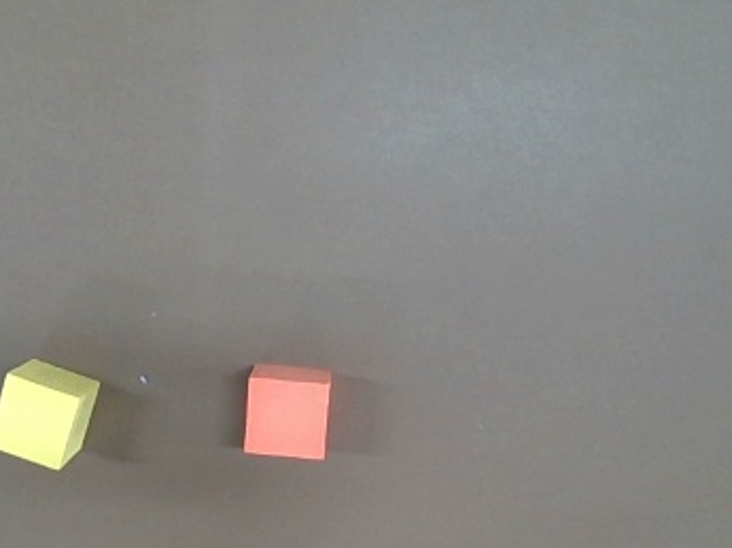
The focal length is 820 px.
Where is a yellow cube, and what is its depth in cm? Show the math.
Pixel: (45, 408)
Opposite edges: (28, 459), (58, 368)
Apparent size = sqrt((58 - 28)**2 + (459 - 368)**2) = 96 px
True size ~ 7.6 cm
Distance from the camera = focal length * true size / apparent size = 820 * 7.6 / 96 = 64.9 cm
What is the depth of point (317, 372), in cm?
66.5
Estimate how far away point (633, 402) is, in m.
0.668
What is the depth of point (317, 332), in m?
0.670
